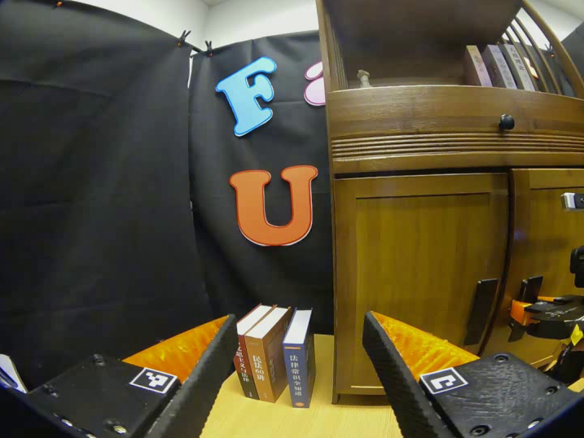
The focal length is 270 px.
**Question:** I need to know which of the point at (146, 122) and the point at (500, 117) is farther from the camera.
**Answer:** point at (146, 122)

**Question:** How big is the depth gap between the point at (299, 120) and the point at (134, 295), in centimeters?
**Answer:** 16.6

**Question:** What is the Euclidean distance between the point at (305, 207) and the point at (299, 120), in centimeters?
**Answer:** 33.5

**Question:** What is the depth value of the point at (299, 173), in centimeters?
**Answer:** 84.3

